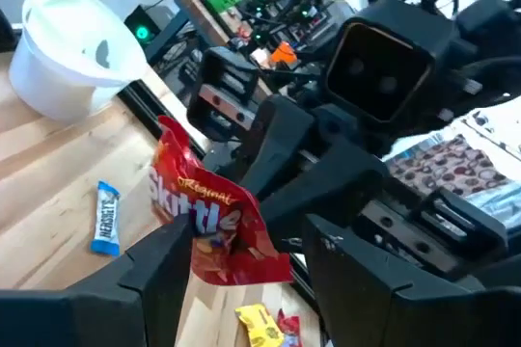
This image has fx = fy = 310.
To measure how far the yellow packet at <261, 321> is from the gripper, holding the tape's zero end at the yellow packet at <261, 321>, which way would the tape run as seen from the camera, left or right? Left.
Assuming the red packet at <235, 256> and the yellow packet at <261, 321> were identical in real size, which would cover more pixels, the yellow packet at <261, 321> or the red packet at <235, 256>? The red packet.
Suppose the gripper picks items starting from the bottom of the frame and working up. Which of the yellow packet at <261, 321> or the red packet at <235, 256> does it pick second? The red packet.
